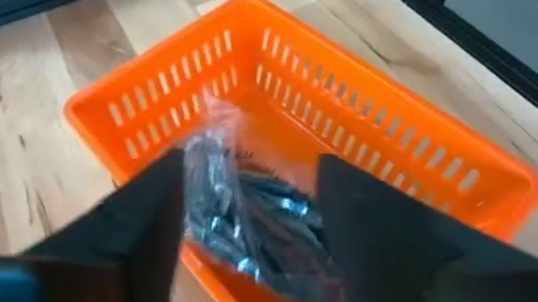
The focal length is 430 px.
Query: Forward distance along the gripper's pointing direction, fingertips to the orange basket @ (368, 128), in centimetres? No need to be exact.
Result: 8
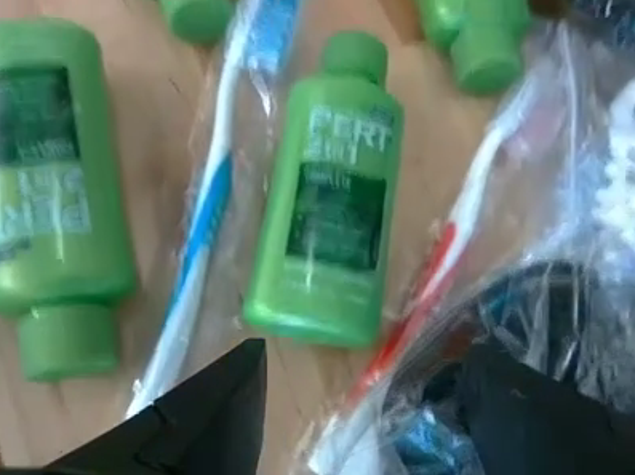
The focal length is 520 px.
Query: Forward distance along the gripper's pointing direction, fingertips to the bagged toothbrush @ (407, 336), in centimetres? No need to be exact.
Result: 5
